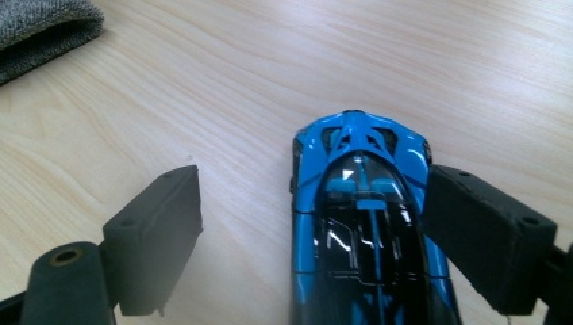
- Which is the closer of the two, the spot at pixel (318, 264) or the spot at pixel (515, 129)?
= spot at pixel (318, 264)
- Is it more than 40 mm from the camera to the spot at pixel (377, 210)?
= yes
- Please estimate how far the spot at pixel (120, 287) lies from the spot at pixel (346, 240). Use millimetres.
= 67
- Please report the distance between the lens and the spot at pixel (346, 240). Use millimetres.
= 100
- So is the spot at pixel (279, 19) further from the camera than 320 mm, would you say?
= no
